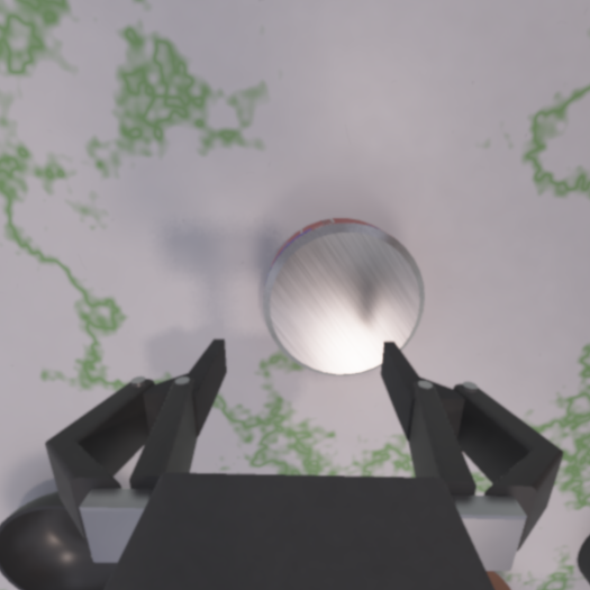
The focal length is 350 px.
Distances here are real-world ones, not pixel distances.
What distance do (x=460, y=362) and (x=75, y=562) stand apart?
0.327 meters

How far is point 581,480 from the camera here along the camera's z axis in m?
0.254

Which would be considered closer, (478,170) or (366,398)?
(478,170)

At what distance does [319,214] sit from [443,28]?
106 millimetres

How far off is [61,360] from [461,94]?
284 mm

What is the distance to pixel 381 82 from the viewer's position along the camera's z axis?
17.7 centimetres

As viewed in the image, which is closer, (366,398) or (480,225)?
(480,225)

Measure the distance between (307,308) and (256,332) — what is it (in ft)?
0.180

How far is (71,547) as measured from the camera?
0.270 meters

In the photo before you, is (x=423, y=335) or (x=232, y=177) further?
(x=423, y=335)

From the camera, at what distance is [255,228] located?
20.0cm

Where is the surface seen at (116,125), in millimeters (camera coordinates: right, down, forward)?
(-94, -89, 185)

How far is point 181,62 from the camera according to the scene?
17.6cm

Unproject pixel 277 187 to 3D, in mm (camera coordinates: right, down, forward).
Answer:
(-10, -60, 193)

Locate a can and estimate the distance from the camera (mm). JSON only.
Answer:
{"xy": [342, 297], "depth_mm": 175}

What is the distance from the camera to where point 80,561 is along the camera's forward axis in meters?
0.269

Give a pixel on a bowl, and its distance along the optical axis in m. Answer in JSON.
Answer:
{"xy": [48, 555], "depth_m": 0.263}

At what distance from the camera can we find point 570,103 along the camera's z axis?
17.9 cm

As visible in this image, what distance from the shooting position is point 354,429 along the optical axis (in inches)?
9.52
